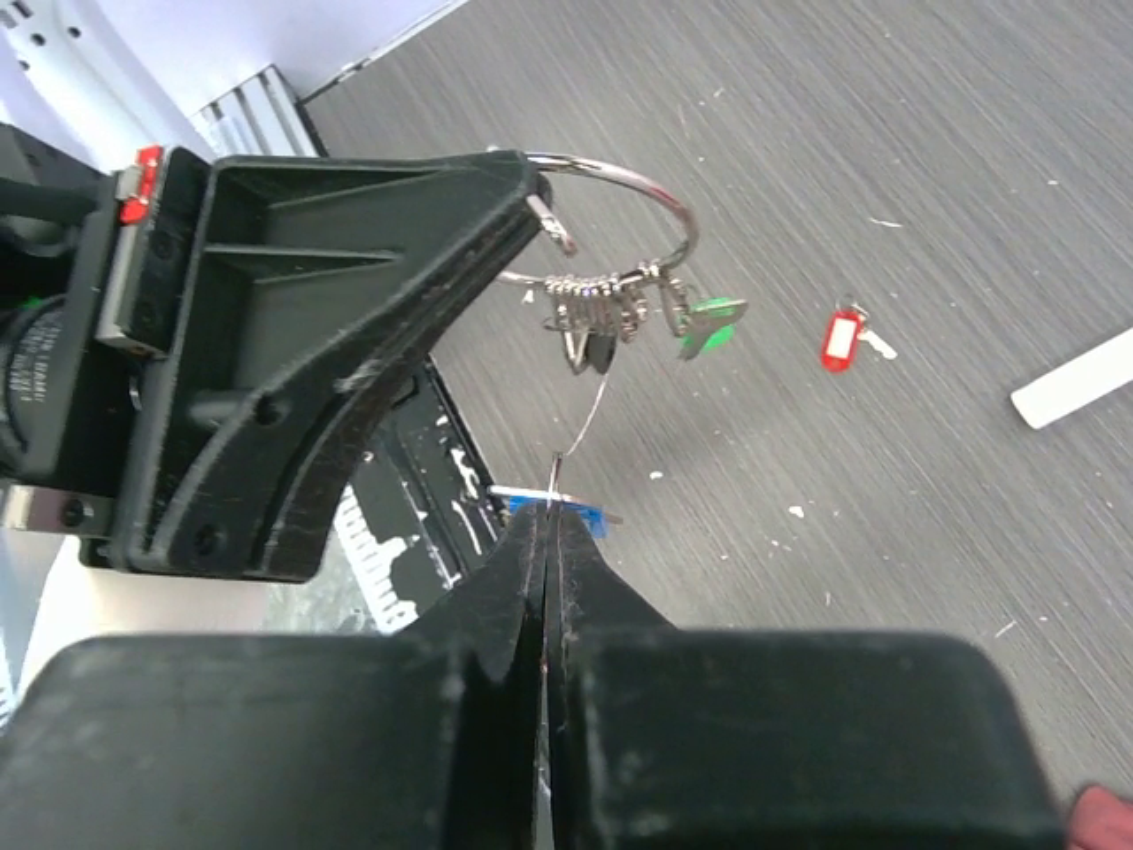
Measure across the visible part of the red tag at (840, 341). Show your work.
Actual span ≈ 5.2 cm
Edge pixels: (832, 371), (851, 308)
Apparent span = √((851 - 832)² + (371 - 308)²) = 66 px
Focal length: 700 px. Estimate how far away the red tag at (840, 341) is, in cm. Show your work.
Depth = focal length × actual span / apparent span = 700 × 5.2 / 66 = 55.2 cm
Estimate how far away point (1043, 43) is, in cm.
55.4
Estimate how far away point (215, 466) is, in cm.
15.1
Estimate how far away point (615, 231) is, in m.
0.596
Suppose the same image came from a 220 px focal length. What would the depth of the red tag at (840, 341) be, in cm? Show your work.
Depth = focal length × actual span / apparent span = 220 × 5.2 / 66 = 17.3 cm
